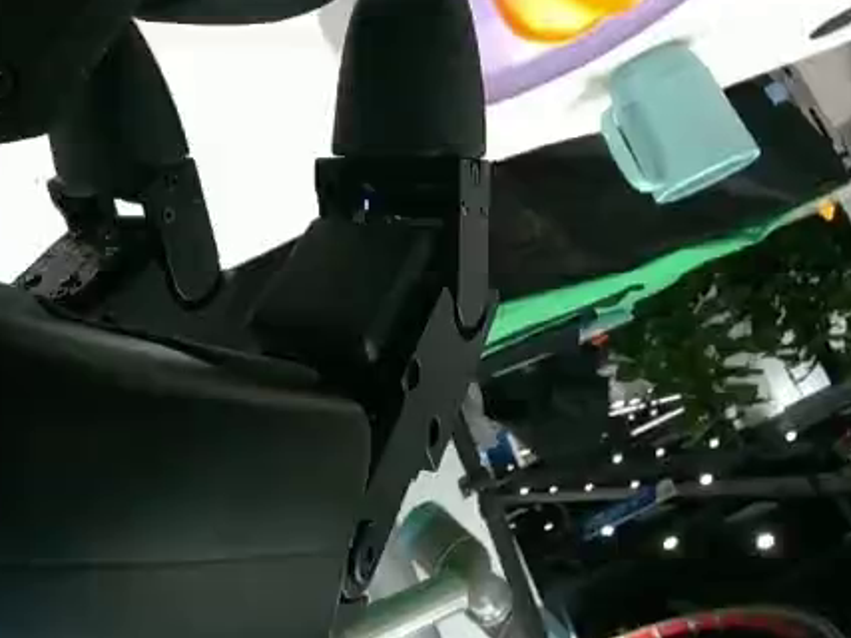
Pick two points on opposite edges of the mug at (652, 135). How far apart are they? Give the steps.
Actual size ≈ 8.6 cm
Opposite edges: (614, 160), (721, 92)
Apparent size = sqrt((721 - 614)^2 + (160 - 92)^2) = 127 px
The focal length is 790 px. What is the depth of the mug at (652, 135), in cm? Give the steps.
Distance from the camera = focal length * actual size / apparent size = 790 * 8.6 / 127 = 53.5 cm
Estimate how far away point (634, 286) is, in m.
1.188
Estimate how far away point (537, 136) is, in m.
0.621
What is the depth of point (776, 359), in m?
3.729
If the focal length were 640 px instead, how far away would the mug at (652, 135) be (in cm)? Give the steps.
Distance from the camera = focal length * actual size / apparent size = 640 * 8.6 / 127 = 43.3 cm
